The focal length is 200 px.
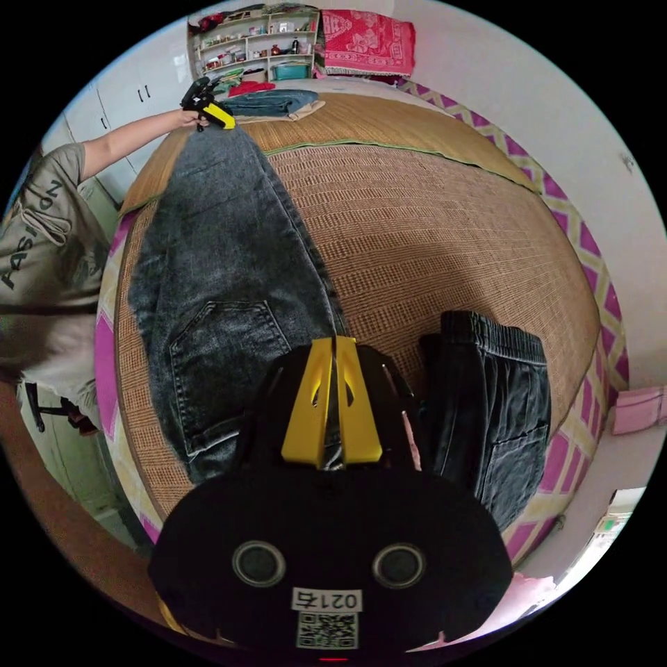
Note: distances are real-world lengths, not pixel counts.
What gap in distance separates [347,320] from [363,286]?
0.187 ft

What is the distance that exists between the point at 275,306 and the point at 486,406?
0.256 m

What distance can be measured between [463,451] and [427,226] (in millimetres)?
373

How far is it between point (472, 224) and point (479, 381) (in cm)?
39.1

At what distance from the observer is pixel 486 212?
377 millimetres

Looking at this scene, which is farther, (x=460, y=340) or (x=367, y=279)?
(x=367, y=279)

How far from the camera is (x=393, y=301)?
269mm

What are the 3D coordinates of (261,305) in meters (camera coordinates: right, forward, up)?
(-0.088, 0.219, 0.041)

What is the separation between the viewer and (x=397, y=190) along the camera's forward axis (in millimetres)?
337

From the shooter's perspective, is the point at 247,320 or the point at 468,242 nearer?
the point at 247,320

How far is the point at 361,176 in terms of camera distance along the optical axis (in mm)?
331

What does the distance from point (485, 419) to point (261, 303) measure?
0.905 feet

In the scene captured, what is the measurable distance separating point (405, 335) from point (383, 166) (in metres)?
0.416

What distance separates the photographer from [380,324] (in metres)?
0.257

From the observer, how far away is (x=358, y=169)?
33.6 centimetres

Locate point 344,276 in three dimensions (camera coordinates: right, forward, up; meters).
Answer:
(0.010, 0.265, 0.087)

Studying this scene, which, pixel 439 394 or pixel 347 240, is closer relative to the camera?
pixel 439 394

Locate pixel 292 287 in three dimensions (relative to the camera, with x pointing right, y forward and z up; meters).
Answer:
(-0.055, 0.233, 0.063)

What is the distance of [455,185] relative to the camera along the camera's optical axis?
385 mm

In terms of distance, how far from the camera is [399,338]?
256 mm

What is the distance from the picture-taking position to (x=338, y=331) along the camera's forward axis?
0.744 ft
